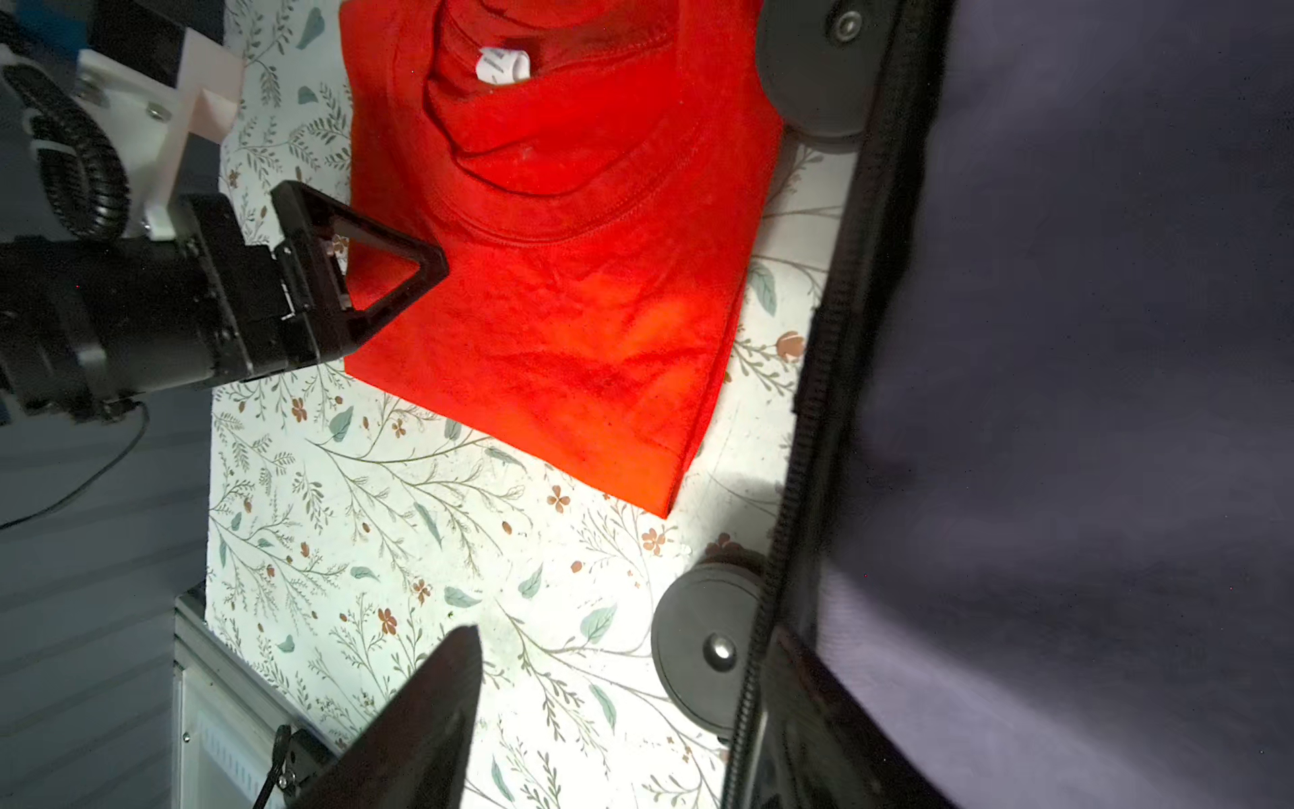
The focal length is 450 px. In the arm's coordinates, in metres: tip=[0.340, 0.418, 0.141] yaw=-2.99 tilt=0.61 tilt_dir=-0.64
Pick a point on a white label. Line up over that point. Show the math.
White label: pixel (501, 65)
Where the gripper would land: (743, 499)
Gap right in the image ≈ -0.098 m
Gap up in the image ≈ 0.183 m
Image right, in the arm's axes = (cos(yaw), sin(yaw)) = (cos(-2.99), sin(-2.99)) = (-0.989, -0.151)
Image up, in the arm's axes = (-sin(yaw), cos(yaw)) = (0.151, -0.989)
Move = gap right * image right + gap up * image up = -0.098 * (-0.989, -0.151) + 0.183 * (0.151, -0.989) = (0.125, -0.166) m
Goal = tip + move = (0.340, 0.418) + (0.125, -0.166) = (0.465, 0.252) m
Length of the move = sqrt(0.125^2 + (-0.166)^2) = 0.208 m
Lined up already (within 0.02 m)? 0.208 >= 0.02, so no
